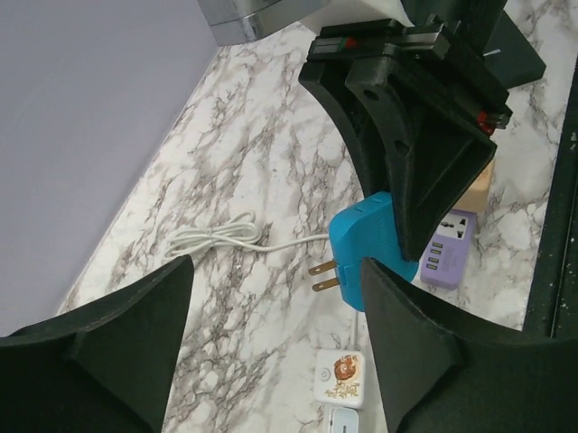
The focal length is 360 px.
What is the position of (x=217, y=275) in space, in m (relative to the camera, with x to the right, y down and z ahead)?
(-0.123, 0.090, 0.584)

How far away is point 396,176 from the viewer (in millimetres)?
183

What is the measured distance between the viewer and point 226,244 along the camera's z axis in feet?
1.92

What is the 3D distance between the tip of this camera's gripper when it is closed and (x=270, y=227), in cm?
44.4

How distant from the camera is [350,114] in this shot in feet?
0.61

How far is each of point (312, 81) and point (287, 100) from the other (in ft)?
1.84

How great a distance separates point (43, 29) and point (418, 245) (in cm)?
63.1

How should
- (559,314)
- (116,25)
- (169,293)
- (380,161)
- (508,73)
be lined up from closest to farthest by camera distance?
(169,293) < (380,161) < (559,314) < (508,73) < (116,25)

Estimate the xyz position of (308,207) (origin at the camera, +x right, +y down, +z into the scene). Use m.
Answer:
(0.027, -0.021, 0.586)

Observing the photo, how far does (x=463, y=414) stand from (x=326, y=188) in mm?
533

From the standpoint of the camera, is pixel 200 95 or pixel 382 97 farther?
pixel 200 95

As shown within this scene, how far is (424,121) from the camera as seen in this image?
0.17 meters

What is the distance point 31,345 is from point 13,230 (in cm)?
64.7

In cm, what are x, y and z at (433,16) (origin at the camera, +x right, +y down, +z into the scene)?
(6.0, -8.6, 14.7)

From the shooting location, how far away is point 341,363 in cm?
38.4

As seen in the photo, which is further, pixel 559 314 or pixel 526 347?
pixel 559 314

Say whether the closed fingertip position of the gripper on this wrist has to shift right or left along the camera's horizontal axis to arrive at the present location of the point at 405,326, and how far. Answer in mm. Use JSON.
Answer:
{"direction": "right", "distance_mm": 37}

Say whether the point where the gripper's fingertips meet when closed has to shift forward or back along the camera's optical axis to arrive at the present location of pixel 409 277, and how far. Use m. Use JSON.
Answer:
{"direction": "forward", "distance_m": 0.074}

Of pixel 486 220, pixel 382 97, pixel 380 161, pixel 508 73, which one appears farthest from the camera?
pixel 508 73

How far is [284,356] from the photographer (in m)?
0.49

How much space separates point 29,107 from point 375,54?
0.60 metres

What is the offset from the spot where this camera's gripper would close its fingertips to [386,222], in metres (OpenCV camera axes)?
(0.060, -0.018, 0.050)

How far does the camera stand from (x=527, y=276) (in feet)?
1.47

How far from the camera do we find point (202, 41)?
0.81 m

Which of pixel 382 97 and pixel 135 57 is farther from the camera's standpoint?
pixel 135 57

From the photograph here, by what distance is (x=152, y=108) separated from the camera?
0.74 m

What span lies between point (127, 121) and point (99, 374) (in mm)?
718
